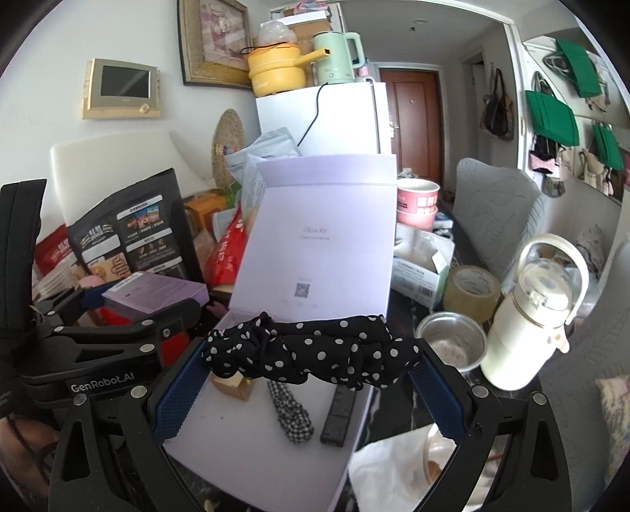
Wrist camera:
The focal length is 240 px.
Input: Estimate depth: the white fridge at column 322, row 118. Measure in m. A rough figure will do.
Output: Approximately 0.78 m.
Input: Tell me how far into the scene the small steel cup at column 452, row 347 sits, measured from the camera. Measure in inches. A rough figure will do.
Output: Approximately 11 in.
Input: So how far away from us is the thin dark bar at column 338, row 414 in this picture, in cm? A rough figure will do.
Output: Approximately 23 cm.
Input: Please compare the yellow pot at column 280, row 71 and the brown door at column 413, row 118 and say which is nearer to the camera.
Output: The yellow pot.
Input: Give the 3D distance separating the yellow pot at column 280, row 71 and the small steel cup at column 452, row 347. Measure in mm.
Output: Approximately 982 mm.
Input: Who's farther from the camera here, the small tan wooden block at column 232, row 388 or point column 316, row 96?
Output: Point column 316, row 96.
